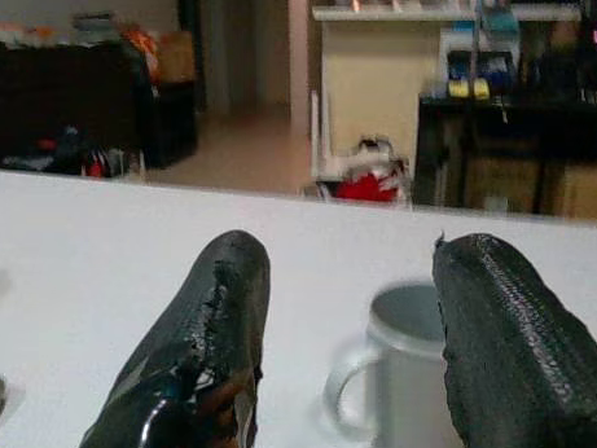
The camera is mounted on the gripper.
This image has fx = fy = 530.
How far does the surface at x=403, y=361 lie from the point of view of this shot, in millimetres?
about 296 millimetres
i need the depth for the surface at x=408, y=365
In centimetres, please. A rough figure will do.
about 30 centimetres
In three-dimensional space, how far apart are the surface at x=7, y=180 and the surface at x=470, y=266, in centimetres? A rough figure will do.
about 100 centimetres
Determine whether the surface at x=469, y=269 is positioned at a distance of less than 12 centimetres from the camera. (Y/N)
Y
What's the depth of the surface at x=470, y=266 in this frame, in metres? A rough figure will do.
about 0.08 metres
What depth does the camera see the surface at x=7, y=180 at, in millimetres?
about 923 millimetres
